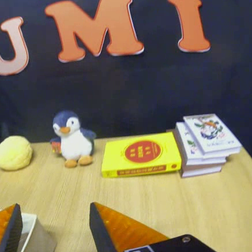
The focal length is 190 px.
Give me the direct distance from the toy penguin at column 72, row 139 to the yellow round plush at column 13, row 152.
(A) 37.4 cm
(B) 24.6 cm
(B)
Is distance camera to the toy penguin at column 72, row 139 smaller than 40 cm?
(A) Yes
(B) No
(B)
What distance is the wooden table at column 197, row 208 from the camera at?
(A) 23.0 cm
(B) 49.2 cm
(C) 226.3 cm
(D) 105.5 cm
(B)
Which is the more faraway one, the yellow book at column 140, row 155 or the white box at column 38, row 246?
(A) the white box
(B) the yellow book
(B)
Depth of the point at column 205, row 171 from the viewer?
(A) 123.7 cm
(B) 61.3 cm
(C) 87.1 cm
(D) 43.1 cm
(B)
